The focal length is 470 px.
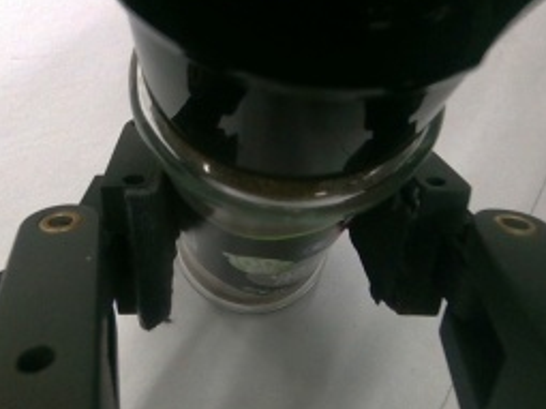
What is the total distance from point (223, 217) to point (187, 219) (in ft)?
0.045

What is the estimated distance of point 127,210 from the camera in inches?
2.55

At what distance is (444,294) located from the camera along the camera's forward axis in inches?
2.68

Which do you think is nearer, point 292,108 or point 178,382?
point 292,108

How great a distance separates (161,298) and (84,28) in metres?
0.125

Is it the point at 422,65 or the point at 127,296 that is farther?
the point at 127,296

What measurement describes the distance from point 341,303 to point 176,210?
0.232 feet

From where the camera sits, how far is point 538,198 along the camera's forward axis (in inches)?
5.84

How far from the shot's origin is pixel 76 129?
14.2 centimetres

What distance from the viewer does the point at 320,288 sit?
0.428 ft

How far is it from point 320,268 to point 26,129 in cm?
10.0

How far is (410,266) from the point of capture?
7.0 centimetres

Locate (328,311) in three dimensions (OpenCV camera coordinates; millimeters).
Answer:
(15, 29, 128)

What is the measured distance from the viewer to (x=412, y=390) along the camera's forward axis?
0.123 metres

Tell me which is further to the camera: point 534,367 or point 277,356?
point 277,356

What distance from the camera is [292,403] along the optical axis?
118 millimetres

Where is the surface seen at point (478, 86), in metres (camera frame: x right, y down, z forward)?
(0.069, -0.040, 0.163)

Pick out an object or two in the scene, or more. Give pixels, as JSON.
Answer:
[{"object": "glass", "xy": [264, 249]}]
